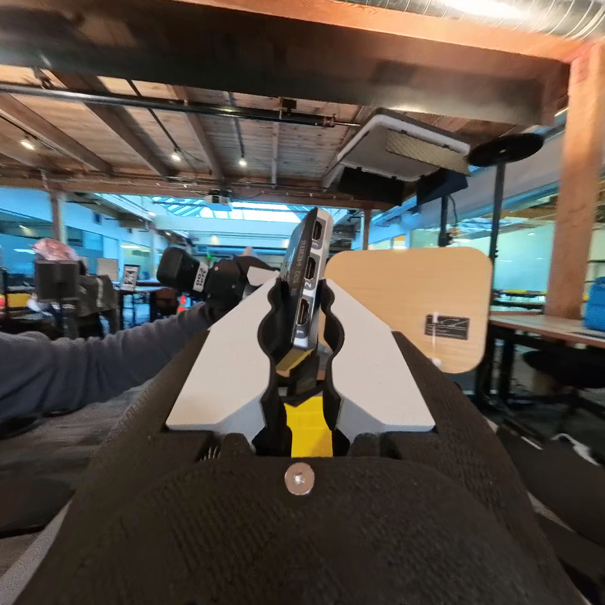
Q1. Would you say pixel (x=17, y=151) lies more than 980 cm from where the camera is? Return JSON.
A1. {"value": false}

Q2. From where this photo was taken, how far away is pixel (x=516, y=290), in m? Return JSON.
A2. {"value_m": 4.055}

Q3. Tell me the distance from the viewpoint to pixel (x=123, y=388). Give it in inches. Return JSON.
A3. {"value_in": 16.4}

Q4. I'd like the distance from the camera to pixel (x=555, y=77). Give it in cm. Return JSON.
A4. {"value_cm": 226.3}

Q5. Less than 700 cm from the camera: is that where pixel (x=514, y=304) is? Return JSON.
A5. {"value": true}

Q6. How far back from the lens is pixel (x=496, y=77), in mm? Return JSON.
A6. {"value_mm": 2178}

